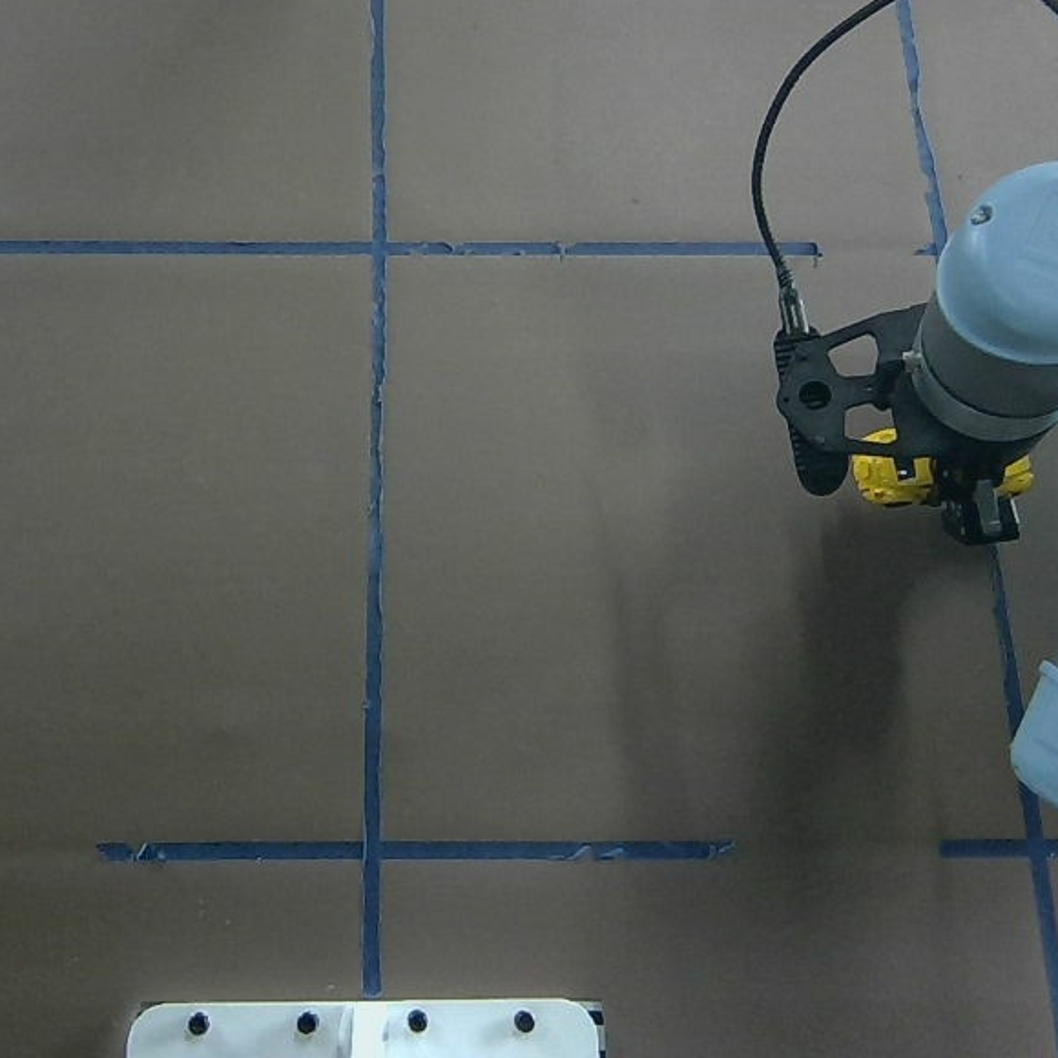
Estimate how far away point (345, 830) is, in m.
0.760
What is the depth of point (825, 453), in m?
0.629
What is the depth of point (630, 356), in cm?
87.0
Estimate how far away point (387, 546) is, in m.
0.825
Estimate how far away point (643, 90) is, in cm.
94.4
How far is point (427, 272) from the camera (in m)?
0.892
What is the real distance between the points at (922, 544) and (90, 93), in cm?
66.1
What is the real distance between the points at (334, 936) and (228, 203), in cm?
48.8
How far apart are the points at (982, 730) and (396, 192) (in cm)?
52.1
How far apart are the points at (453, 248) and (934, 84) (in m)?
0.383
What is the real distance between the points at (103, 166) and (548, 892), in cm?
57.5
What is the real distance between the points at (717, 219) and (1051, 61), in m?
0.298
